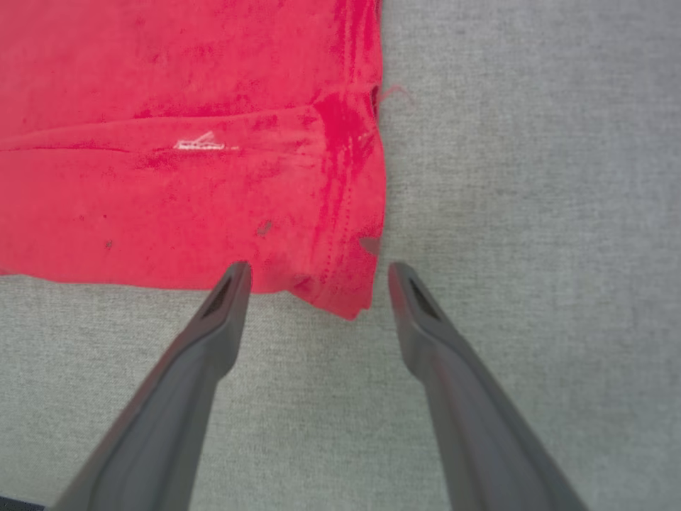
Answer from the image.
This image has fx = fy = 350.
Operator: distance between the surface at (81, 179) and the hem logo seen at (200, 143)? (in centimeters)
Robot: 5.8 cm.
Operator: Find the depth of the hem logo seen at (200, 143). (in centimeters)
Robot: 14.2 cm.
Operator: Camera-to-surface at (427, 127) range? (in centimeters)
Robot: 14.3 cm.
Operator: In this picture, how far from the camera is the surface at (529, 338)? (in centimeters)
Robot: 14.2 cm.
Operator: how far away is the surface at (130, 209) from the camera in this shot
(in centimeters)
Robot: 14.4 cm.
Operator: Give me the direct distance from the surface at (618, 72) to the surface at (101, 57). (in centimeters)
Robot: 22.6 cm.
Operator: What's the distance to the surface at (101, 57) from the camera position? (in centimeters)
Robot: 15.2 cm.
